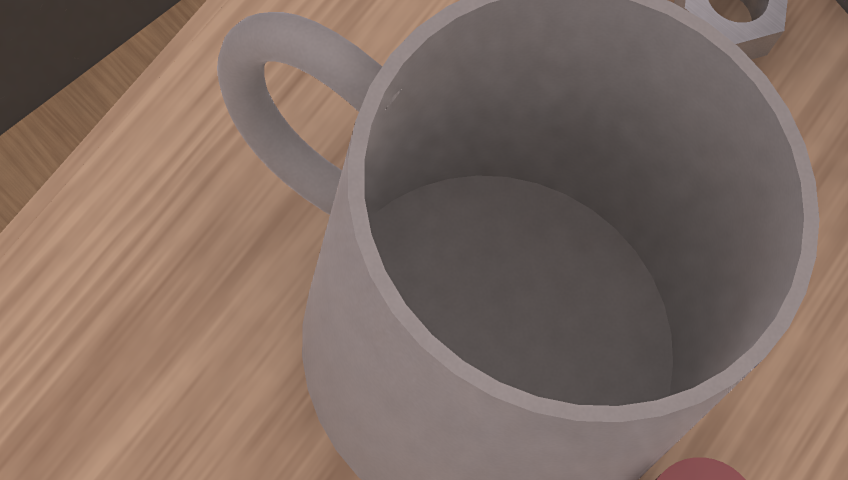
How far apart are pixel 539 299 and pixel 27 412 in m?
0.120

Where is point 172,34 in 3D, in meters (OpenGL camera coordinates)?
(-0.236, 0.193, -1.738)

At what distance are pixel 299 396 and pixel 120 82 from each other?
1.328 meters

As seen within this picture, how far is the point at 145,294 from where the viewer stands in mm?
424

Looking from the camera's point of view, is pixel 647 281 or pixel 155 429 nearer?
pixel 155 429

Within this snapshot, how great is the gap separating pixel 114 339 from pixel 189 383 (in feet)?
0.065

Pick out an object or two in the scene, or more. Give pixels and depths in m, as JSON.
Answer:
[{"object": "mug", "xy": [535, 233], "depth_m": 0.440}]

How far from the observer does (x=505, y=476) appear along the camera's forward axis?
1.207 ft

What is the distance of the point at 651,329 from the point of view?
0.436 m

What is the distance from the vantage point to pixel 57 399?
0.412 metres

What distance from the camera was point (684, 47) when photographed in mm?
368

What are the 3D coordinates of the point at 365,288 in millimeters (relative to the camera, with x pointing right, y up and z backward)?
(-11, -9, -339)

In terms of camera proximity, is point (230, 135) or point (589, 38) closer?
point (589, 38)

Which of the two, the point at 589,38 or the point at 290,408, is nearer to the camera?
the point at 589,38

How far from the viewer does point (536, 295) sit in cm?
43.4

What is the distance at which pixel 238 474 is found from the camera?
0.412 metres

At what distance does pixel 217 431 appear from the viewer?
0.415 meters

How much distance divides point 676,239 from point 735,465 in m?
0.056
